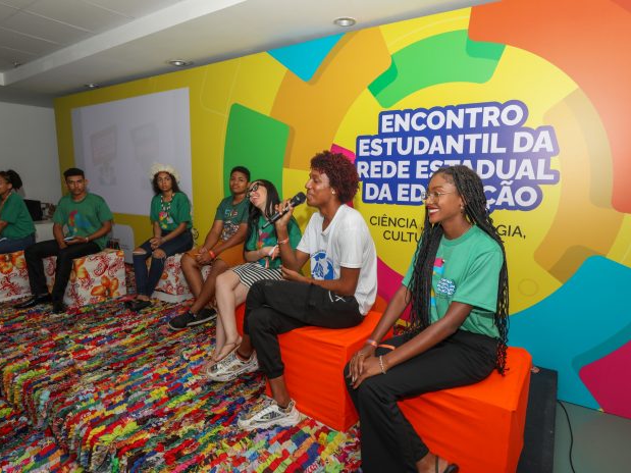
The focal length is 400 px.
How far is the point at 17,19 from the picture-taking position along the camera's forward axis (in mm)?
3322

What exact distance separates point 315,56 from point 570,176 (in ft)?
6.73

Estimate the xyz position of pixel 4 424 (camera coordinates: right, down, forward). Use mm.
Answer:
(-1793, 1084, 2229)

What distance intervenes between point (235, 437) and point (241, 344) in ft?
1.97

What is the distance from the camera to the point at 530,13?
2.38 meters

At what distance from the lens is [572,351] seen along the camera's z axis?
2.44 meters

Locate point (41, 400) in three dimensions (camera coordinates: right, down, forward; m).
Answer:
(-1.61, 0.96, 2.28)

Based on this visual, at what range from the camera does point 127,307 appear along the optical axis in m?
3.76

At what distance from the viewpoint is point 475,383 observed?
1.68 m

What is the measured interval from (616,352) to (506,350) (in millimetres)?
975

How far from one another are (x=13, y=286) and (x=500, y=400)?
15.1 ft

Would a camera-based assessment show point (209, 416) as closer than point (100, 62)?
Yes

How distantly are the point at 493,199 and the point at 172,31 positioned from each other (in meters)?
2.80

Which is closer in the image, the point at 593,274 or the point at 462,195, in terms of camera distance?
the point at 462,195

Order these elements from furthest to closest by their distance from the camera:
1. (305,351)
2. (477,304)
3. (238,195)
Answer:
(238,195), (305,351), (477,304)

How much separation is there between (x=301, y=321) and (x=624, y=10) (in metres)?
2.39

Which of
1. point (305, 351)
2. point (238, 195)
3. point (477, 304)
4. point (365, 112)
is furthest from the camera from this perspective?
point (238, 195)

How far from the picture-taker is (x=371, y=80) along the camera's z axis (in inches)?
117

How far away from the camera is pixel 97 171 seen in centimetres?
537

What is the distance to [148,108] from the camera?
4.58 meters

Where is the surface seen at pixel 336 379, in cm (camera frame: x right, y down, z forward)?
(11, 73, 202)

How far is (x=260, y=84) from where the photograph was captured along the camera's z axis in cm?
360
